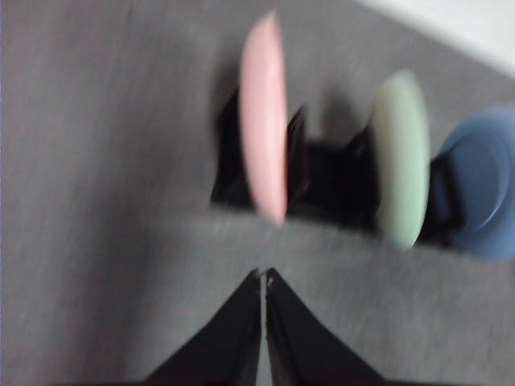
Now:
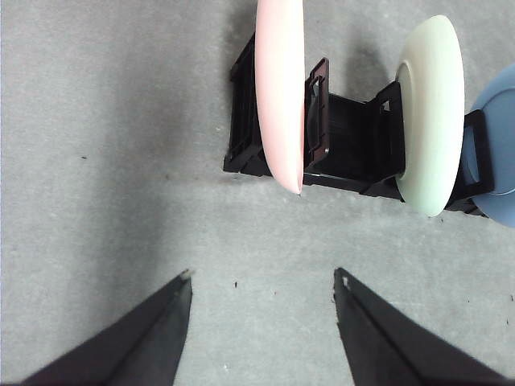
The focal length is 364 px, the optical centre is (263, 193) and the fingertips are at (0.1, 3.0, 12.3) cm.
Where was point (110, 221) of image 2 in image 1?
[100, 247]
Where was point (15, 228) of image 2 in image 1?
[7, 253]
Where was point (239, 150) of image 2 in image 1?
[226, 184]
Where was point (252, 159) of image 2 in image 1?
[238, 192]
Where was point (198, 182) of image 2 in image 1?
[187, 213]
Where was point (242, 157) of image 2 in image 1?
[229, 190]
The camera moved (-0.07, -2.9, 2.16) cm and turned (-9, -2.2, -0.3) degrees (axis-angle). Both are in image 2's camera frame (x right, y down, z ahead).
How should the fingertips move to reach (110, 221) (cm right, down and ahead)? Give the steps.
Match in image 1: (100, 247)
Lens distortion: small
Corrected for the turn = (100, 247) rotated by (9, 2.2, 0.3) degrees = (118, 188)
Parallax in y = 188 - 221 = -33 px
Pixels from centre = 188 - 193 = -5 px
Depth = (focal length * move down - pixels from centre * move ahead) / parallax = (364 * (-2.9) - (-5) * 2.16) / (-33) = (-1055.6 - (-10.8)) / (-33) = -1044.8 / (-33) = 31.7 cm
Right of the camera = (x - centre x) * depth / focal length = (110 - 263) * 31.7 / 364 = -13.3 cm
Down from the camera = (y - centre y) * depth / focal length = (221 - 193) * 31.7 / 364 = 2.4 cm
Offset = (right, down, depth) - fingertips = (-13.3, 2.4, 31.7) - (0.1, 3.0, 12.3) = (-13.4, -0.6, 19.4) cm
Is that point where the fingertips would close? no
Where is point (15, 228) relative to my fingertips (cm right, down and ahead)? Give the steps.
Match in image 1: (7, 253)
Lens distortion: small
Corrected for the turn = (7, 253) rotated by (9, 2.2, 0.3) degrees = (30, 193)
Parallax in y = 193 - 228 = -35 px
Pixels from centre = 193 - 193 = 0 px
Depth = (focal length * move down - pixels from centre * move ahead) / parallax = (364 * (-2.9) - 0 * 2.16) / (-35) = (-1055.6 - 0) / (-35) = -1055.6 / (-35) = 30.2 cm
Right of the camera = (x - centre x) * depth / focal length = (15 - 263) * 30.2 / 364 = -20.6 cm
Down from the camera = (y - centre y) * depth / focal length = (228 - 193) * 30.2 / 364 = 2.9 cm
Offset = (right, down, depth) - fingertips = (-20.6, 2.9, 30.2) - (0.1, 3.0, 12.3) = (-20.7, -0.1, 17.9) cm
Is that point where the fingertips would close? no
